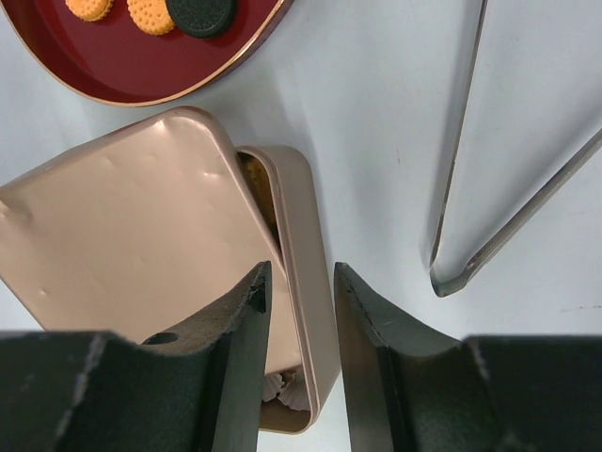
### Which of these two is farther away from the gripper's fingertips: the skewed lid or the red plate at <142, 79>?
the red plate

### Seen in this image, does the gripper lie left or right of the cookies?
right

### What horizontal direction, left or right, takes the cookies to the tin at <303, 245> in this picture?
right

